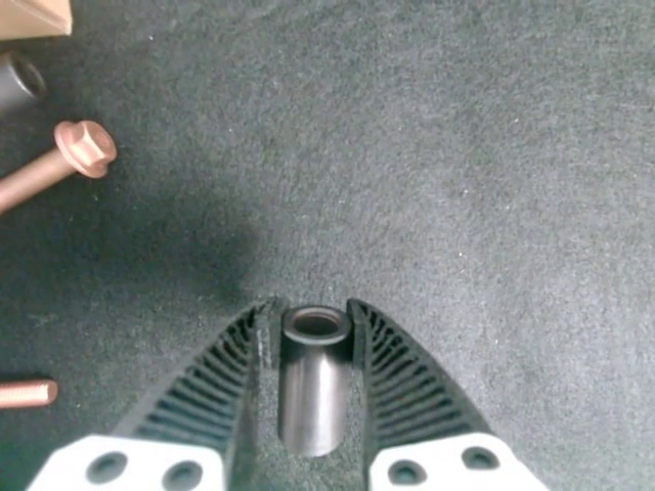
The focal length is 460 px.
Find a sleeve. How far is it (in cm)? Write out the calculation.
Location: (313, 385)
Endpoints: (314, 456), (318, 306)
Span in pixels = sqrt((318 - 314)^2 + (456 - 306)^2) = 150 px
Real span: about 4.0 cm
Depth = focal length * real span / span in pixels = 460 * 4.0 / 150 = 12.3 cm
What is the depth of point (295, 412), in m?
0.123
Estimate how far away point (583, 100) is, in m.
0.169
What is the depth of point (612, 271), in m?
0.175
